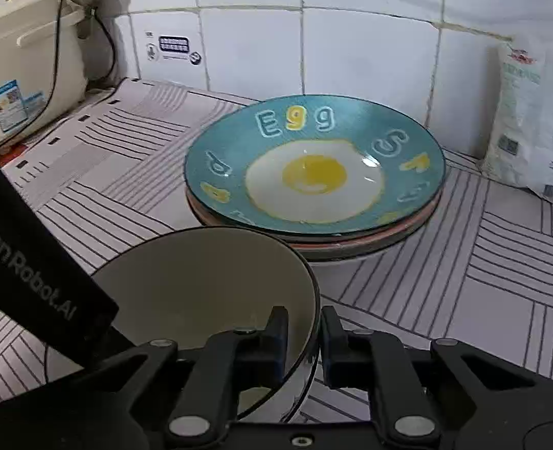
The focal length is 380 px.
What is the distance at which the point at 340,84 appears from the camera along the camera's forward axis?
0.386 metres

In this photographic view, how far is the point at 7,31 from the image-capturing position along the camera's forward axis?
1.170 ft

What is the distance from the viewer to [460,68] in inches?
11.98

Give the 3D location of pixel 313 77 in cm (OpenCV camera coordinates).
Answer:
(4.0, -16.4, 39.8)

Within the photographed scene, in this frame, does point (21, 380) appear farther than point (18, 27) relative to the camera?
No

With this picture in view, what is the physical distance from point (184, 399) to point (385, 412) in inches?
1.46

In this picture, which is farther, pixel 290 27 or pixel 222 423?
pixel 290 27

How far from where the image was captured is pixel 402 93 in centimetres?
35.4

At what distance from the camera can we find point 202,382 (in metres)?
0.071

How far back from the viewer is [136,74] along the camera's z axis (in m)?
0.545

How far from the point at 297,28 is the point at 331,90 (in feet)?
0.257

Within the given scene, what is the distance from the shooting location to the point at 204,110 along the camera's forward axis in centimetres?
44.2

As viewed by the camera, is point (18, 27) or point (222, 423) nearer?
point (222, 423)

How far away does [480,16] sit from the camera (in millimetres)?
262

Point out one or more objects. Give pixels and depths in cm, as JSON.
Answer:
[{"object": "white salt bag", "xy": [545, 116], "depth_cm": 24.2}, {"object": "egg plate", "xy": [315, 165], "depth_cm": 31.3}, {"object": "cream rice cooker", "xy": [8, 76], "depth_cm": 38.7}, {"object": "bowl", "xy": [205, 285], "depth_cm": 18.8}]

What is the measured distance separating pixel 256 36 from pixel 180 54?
0.431 feet

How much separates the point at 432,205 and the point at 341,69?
214 mm

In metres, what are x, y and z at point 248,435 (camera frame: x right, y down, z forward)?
(-0.005, 0.035, 0.056)
